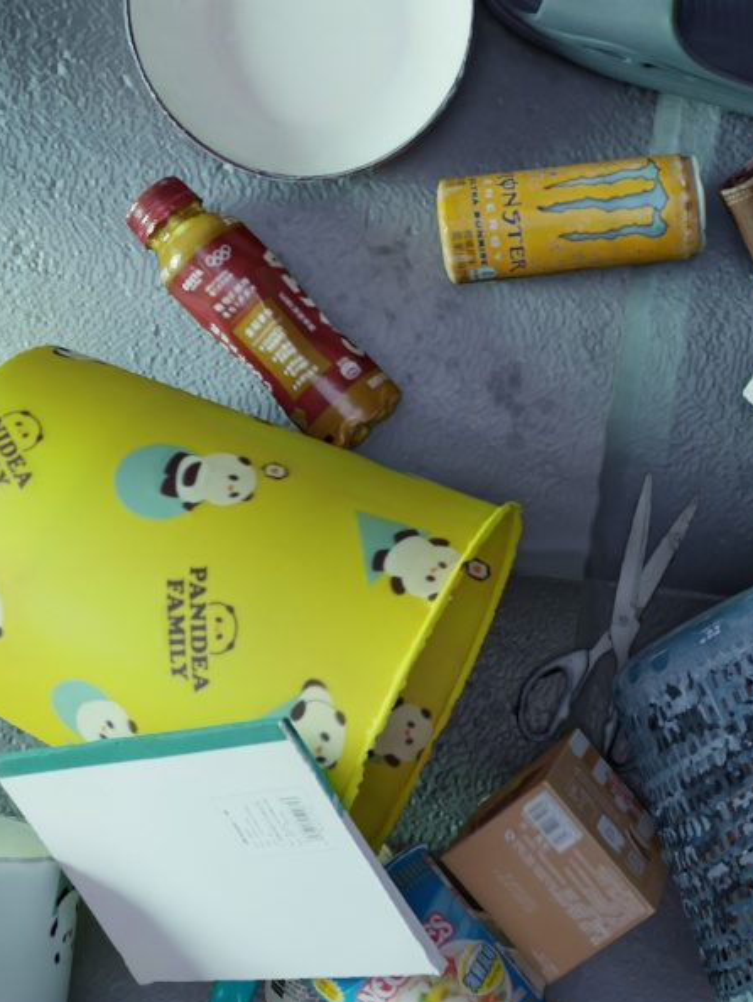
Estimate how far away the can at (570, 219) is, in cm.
86.5
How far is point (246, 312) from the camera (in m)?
0.835
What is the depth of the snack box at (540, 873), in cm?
86.1
